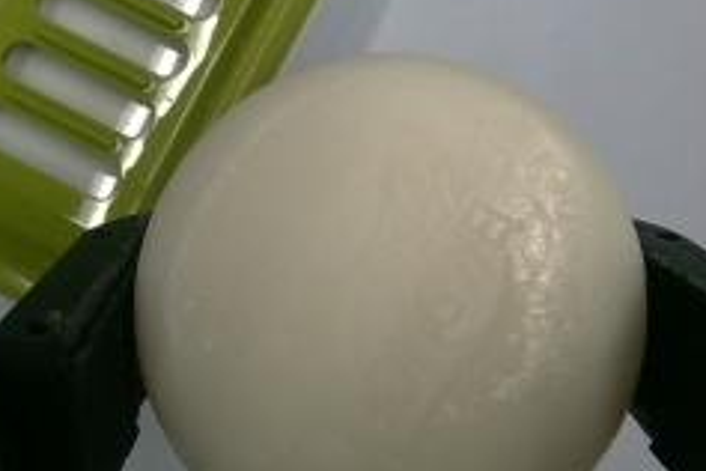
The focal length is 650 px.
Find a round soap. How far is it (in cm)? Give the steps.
Position in the image: (391, 293)
Edge pixels: (138, 313), (641, 313)
Span in the image = 641 - 138 = 503 px
Physical span: about 6.1 cm
Depth = focal length * physical span / span in the image = 650 * 6.1 / 503 = 7.9 cm
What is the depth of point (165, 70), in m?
0.166
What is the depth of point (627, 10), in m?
0.178
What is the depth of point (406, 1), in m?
0.178
